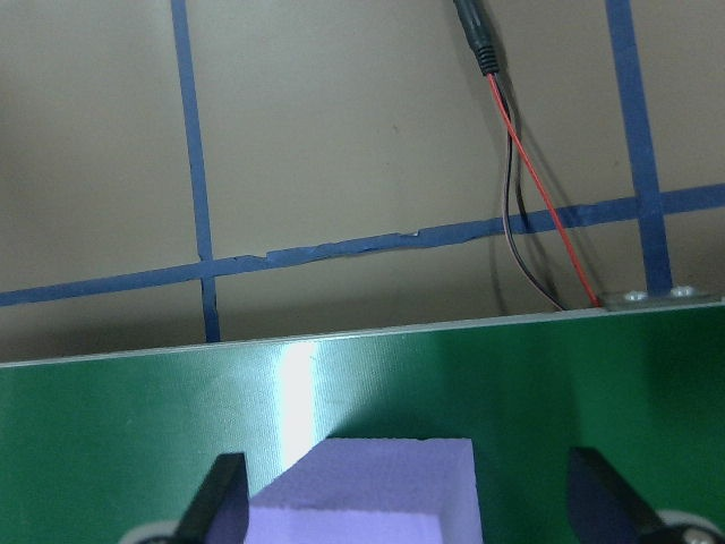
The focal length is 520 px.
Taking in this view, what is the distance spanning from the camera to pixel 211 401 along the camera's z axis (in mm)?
230

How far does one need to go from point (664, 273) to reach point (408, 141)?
135 mm

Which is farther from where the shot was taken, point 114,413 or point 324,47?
point 324,47

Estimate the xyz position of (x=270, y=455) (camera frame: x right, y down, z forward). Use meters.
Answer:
(-0.041, 0.077, 0.219)

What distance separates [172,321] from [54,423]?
0.277 feet

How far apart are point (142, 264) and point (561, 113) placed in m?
0.257

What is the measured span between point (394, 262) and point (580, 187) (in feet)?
0.315

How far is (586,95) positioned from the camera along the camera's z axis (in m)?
0.242

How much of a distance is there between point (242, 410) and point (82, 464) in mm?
95

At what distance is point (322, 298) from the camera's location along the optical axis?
28.7 cm

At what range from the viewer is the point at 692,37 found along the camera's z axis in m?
0.227

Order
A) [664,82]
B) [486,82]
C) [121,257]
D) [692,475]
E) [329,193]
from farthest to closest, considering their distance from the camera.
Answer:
[121,257] > [329,193] > [486,82] > [664,82] > [692,475]

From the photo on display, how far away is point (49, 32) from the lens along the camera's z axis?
0.358m

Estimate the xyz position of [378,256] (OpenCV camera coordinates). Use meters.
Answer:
(0.006, -0.008, 0.276)

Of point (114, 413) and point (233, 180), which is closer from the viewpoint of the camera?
point (114, 413)

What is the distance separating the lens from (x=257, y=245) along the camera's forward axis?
0.988 feet

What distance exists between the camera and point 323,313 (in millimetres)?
287

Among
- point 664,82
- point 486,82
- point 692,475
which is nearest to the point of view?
point 692,475

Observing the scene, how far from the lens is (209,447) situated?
23.0 cm

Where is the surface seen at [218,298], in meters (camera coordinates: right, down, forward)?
(-0.088, 0.016, 0.311)

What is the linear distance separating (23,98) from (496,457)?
387mm

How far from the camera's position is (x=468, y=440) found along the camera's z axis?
0.191 m

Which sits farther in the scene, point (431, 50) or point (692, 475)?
point (431, 50)
